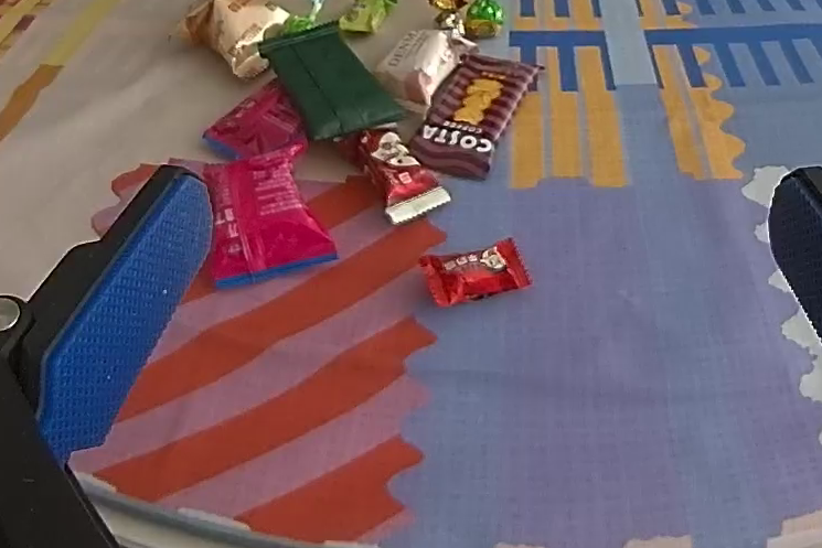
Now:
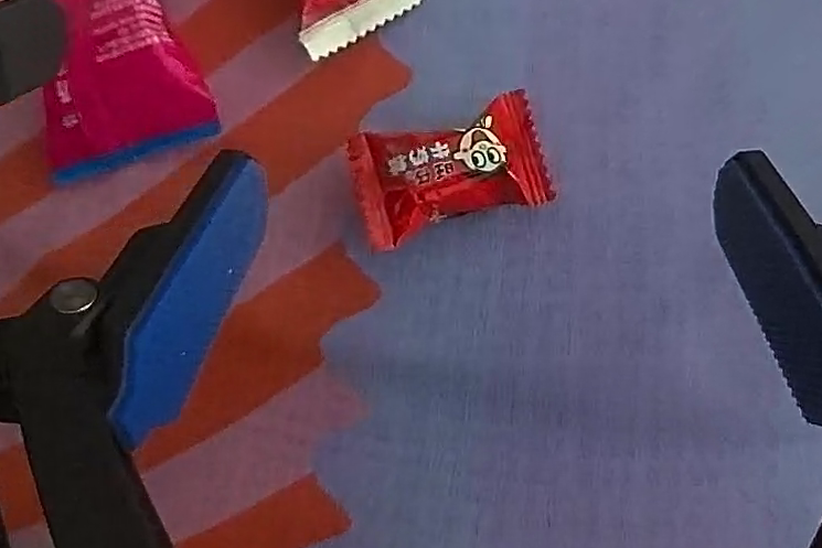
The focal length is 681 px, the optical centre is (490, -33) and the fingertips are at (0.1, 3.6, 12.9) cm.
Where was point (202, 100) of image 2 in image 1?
[327, 242]
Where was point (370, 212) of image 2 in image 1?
[434, 291]
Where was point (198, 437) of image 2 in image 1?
[324, 420]
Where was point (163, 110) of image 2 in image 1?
[301, 246]
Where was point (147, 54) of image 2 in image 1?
[294, 213]
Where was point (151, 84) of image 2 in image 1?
[295, 231]
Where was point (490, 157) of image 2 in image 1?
[499, 262]
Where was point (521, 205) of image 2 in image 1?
[515, 290]
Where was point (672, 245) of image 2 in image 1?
[597, 309]
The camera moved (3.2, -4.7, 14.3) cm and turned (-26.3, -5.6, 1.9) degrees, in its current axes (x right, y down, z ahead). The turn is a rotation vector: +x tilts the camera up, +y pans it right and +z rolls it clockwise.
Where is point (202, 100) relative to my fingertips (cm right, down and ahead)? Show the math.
Match in image 1: (327, 242)
Lens distortion: significant, but it mostly cancels in the depth
Without the rotation = (327, 242) rotated by (26.3, 5.6, -1.9) degrees = (409, -83)
Disparity in x = 409 - 202 = 207 px
Pixels from centre = 409 - 490 = -81 px
Depth = (focal length × move right - pixels from centre × move ahead) / disparity = (681 × 3.2 - (-81) × 14.3) / 207 = (2179.2 - (-1158.3)) / 207 = 3337.5 / 207 = 16.1 cm
Right of the camera ≈ -7.4 cm
Down from the camera ≈ 3.4 cm
Offset = (right, down, depth) - fingertips = (-7.4, 3.4, 16.1) - (0.1, 3.6, 12.9) = (-7.5, -0.2, 3.2) cm
Between the fingers? no
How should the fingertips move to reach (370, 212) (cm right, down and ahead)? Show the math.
Match in image 1: (434, 291)
Lens distortion: too large to triangulate
Estimated depth ≈ 13.5 cm
Right of the camera ≈ -2.5 cm
Down from the camera ≈ 5.1 cm
Offset = (right, down, depth) - fingertips = (-2.5, 5.1, 13.5) - (0.1, 3.6, 12.9) = (-2.6, 1.5, 0.6) cm
Between the fingers? maybe
